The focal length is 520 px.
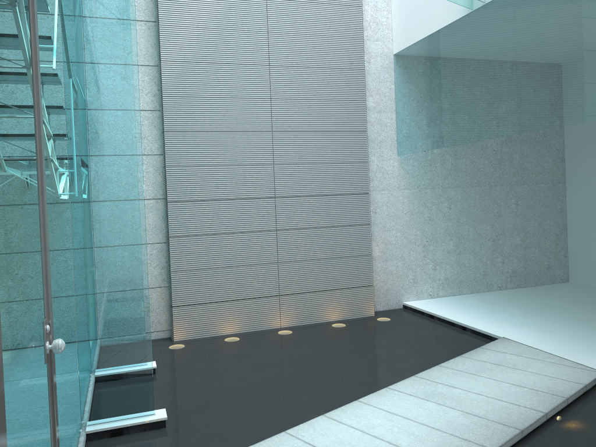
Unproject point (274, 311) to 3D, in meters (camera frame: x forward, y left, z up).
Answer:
(4.88, 0.22, -1.00)

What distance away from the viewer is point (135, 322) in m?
2.84

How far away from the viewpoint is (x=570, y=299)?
5.33 metres

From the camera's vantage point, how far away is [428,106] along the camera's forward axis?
4.92 meters

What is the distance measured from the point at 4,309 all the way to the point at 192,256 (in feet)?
11.4

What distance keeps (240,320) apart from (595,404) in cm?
289

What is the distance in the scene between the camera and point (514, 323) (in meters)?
4.49

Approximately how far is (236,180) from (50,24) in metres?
2.61

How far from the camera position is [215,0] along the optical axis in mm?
4683

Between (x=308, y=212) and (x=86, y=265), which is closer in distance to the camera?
(x=86, y=265)

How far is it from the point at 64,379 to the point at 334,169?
3.39m

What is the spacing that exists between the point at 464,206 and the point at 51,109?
467 cm

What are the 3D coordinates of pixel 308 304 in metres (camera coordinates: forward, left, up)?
(4.98, -0.10, -0.96)

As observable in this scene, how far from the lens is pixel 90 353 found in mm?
2765

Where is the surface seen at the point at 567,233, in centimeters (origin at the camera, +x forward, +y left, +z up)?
(626, -327, -34)

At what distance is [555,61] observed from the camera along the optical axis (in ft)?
11.4

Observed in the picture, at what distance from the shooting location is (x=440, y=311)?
5037 millimetres

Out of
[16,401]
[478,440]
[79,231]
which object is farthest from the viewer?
[79,231]

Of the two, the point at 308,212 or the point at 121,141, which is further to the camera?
the point at 308,212

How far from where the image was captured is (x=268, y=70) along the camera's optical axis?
15.9 ft

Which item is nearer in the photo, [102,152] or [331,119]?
[102,152]

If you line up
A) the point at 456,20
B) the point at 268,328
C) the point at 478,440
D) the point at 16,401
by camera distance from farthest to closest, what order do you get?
the point at 268,328, the point at 456,20, the point at 478,440, the point at 16,401

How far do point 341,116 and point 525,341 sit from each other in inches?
102
